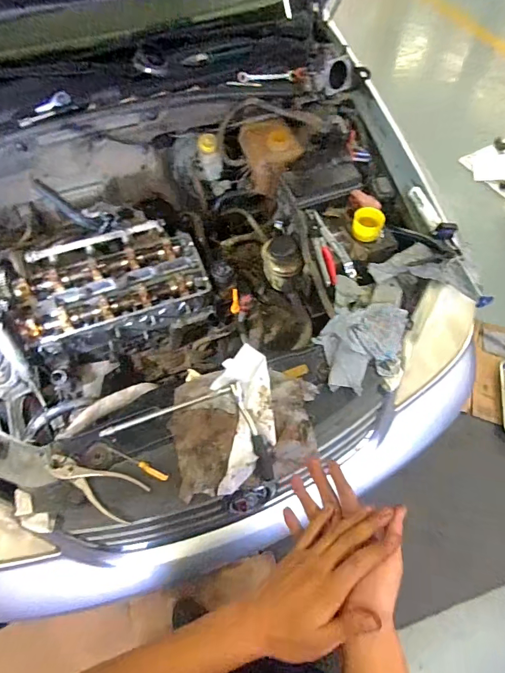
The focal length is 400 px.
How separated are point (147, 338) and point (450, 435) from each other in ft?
4.636

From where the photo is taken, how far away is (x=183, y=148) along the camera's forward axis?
49.84 inches

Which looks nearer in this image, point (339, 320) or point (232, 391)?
point (232, 391)

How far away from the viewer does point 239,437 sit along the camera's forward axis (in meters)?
0.775

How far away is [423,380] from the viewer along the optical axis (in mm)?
950

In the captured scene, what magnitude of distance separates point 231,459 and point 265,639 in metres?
0.362

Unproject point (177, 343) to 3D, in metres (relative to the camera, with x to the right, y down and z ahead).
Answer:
(-0.218, 0.020, 1.193)

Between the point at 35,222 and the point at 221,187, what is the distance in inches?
22.55

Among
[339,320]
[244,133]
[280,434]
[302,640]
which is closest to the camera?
[302,640]

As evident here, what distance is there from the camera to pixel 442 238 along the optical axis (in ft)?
3.042

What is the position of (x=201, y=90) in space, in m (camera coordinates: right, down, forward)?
(-0.137, -0.672, 1.131)

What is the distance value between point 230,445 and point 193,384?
0.145m

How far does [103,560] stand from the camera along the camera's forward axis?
827 mm

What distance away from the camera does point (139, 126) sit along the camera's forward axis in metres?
1.080

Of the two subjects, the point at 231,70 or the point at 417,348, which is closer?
the point at 417,348

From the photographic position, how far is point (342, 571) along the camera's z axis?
0.419 meters

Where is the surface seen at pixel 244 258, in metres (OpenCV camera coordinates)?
(-0.021, -0.230, 1.205)

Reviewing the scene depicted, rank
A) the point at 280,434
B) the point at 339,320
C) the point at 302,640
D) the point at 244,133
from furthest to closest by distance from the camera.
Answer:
the point at 244,133 > the point at 339,320 > the point at 280,434 > the point at 302,640

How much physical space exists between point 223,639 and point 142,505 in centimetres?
41.8

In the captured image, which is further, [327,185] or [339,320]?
[327,185]

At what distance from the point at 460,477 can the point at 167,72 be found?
1.838 m

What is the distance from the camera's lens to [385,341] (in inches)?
34.52

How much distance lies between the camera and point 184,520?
0.797 metres
